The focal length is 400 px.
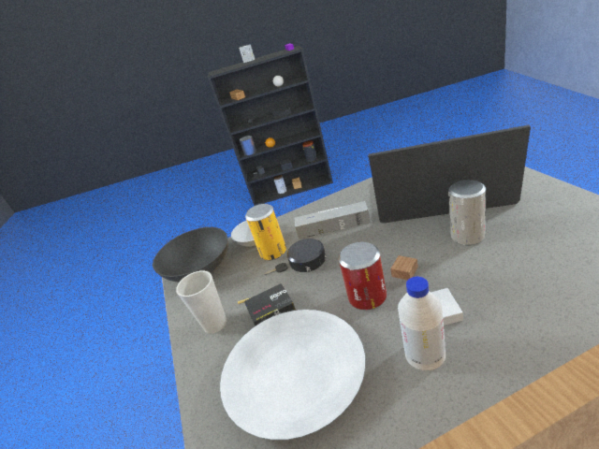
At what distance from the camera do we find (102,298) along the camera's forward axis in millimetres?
2471

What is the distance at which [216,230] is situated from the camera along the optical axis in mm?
1021

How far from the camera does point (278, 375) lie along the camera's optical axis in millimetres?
670

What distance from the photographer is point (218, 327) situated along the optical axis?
791mm

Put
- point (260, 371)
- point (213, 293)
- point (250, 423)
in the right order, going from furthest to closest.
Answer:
point (213, 293) > point (260, 371) > point (250, 423)

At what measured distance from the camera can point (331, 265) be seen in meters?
0.878

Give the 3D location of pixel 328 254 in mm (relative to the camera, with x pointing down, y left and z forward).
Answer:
(69, -67, 910)

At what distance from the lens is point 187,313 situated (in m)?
0.862

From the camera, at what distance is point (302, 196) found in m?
2.914

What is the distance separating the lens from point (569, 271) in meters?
0.704

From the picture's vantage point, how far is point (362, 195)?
1.085m

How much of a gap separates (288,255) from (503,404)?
0.697 m

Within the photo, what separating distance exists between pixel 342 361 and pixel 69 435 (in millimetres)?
1623

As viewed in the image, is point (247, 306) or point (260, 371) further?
point (247, 306)

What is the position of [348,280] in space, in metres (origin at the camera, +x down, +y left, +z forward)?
(0.099, -0.088, 0.714)

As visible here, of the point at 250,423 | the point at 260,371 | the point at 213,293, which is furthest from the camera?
the point at 213,293

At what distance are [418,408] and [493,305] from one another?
23.4 cm

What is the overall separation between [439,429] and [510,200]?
55.5 centimetres

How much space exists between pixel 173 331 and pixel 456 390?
0.547 meters

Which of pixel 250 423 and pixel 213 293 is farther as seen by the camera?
pixel 213 293

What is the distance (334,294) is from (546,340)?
363 mm

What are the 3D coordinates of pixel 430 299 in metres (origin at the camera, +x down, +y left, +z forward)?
(0.105, -0.183, 0.560)
